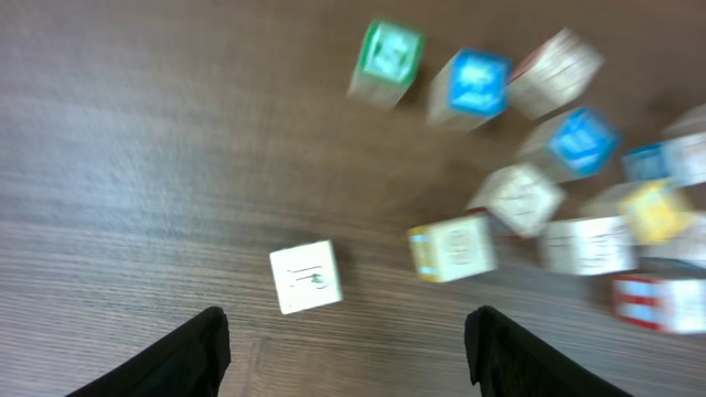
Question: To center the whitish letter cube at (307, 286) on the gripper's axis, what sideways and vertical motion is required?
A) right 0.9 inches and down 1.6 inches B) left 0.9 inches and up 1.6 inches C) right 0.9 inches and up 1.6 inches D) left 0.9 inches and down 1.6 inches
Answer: D

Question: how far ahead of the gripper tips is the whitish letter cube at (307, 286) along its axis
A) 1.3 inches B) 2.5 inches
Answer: B

